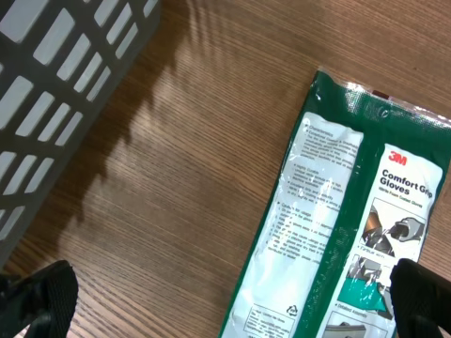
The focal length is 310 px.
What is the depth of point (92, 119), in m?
0.243
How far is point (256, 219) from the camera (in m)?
0.255
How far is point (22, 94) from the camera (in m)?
0.140
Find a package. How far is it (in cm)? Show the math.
Location: (344, 223)
Endpoints: (268, 203), (418, 257)
Apparent span = √((418 − 268)² + (257 − 203)²) = 159 px
Real span ≈ 13.0 cm
Distance = focal length × real span / apparent span = 310 × 13.0 / 159 = 25.3 cm
